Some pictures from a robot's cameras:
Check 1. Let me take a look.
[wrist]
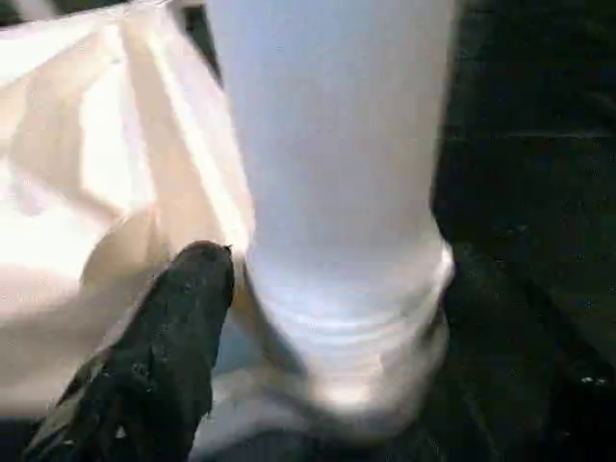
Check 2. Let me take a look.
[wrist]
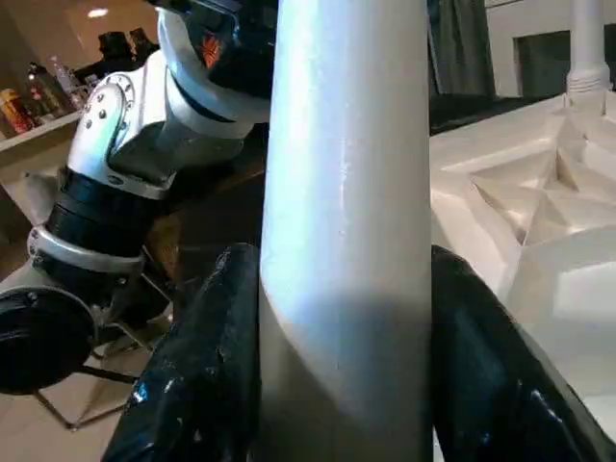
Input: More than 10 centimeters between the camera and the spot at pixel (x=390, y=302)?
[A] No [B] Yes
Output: [A]
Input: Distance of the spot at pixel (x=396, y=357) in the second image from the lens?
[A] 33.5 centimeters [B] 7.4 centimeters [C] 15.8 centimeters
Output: [B]
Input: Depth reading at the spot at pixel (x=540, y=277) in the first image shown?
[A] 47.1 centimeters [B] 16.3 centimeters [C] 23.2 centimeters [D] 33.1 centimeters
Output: [B]
